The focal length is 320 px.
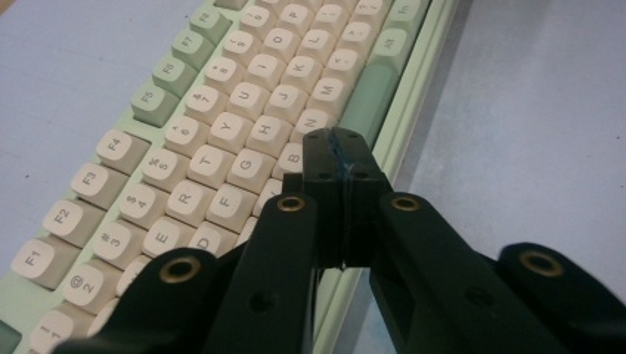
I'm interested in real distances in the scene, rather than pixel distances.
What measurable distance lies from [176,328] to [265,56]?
14.3cm

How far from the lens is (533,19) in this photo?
0.180 meters

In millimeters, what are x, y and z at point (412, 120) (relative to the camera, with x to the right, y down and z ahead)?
(48, -28, 154)

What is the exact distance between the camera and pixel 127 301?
0.055m

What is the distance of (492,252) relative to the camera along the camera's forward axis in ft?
0.441

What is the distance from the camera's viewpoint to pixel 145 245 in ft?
0.431

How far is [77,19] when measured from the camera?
27.2cm

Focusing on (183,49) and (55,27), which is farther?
(55,27)

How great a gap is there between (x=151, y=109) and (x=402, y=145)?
12.2 cm

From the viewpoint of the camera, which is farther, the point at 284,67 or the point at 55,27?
the point at 55,27

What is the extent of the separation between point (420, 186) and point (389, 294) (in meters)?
0.085

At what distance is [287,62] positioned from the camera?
0.546 ft

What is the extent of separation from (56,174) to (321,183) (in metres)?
0.202

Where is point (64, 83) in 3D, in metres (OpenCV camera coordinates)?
(-0.188, -0.071, 0.239)

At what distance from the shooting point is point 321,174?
0.089 metres

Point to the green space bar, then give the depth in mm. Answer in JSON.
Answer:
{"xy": [369, 99], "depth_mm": 145}

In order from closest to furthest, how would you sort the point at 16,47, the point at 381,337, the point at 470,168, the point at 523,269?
the point at 523,269
the point at 381,337
the point at 470,168
the point at 16,47

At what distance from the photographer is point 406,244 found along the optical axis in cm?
6.5
